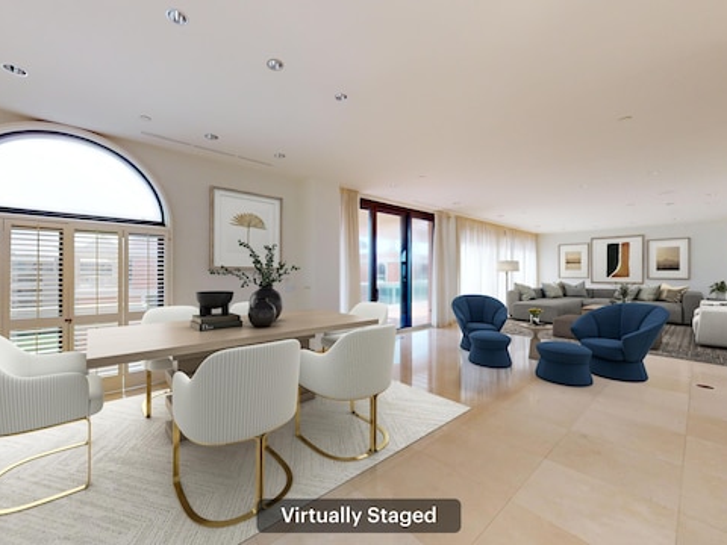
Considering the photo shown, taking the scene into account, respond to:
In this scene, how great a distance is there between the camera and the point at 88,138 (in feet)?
9.33

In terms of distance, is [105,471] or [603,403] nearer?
[105,471]

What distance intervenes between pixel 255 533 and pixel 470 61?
2.91 meters

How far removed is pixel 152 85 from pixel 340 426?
291 centimetres

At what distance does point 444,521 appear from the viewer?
1586 millimetres

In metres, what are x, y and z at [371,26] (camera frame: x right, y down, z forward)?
(0.03, -1.37, 1.77)

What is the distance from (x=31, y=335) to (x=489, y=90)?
4.31 metres

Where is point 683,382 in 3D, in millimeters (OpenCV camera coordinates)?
(3313, 1152, 3678)

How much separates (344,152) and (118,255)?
2627 millimetres

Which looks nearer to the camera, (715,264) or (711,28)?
(711,28)

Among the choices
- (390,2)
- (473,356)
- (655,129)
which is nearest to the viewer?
(390,2)

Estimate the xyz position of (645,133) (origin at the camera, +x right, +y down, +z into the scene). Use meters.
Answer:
(2.68, -1.34, 3.34)

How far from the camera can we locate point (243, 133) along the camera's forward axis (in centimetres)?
303

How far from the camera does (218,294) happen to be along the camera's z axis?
2.17 meters

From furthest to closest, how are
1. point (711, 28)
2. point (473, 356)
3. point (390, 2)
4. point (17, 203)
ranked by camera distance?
point (473, 356) → point (17, 203) → point (711, 28) → point (390, 2)

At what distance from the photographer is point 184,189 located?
11.4ft

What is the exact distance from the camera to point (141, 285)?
314 centimetres

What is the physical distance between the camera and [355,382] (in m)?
1.92

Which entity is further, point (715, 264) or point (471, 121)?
point (715, 264)

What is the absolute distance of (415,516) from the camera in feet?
5.27

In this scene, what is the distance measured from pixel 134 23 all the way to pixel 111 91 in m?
0.87

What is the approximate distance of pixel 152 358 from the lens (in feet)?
4.85

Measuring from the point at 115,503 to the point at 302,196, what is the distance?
3.89 metres
